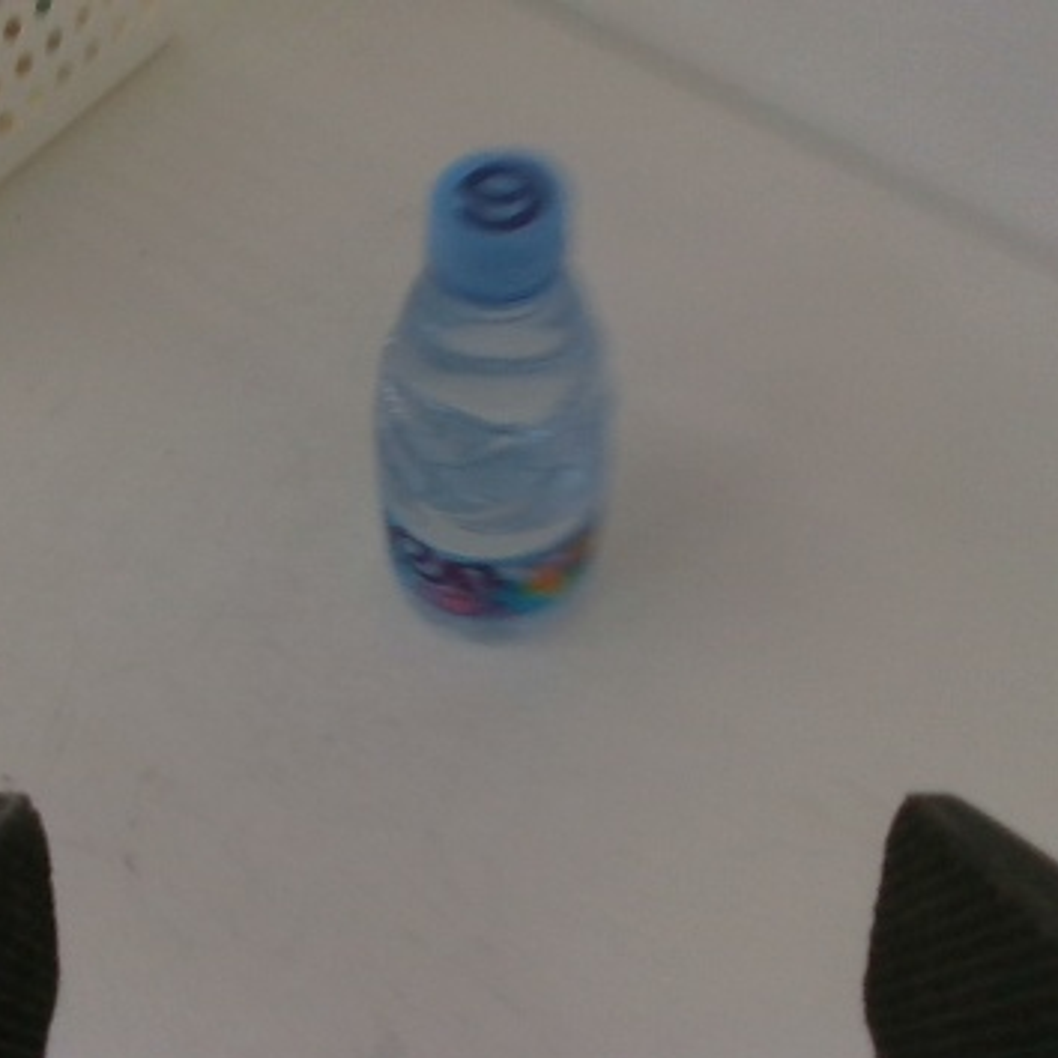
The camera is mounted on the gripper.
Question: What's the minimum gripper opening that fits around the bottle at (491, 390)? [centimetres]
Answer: ~5.8 centimetres

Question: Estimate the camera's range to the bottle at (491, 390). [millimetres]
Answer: ~307 millimetres

